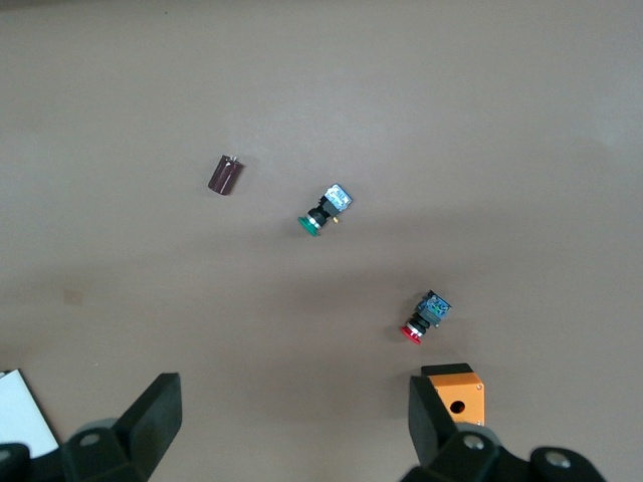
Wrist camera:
Q: If you stretched a string from pixel column 272, row 342 straight to pixel column 590, row 158, how long would it be? Roughly is fine.
A: The distance is about 55 cm.
Q: How far away from the viewer does pixel column 448, row 75 sit? Roughly is fine.
A: Somewhere near 54 cm.
Q: What is the distance between the camera and pixel column 22, row 462? Roughly is fine.
A: 10 cm or so.
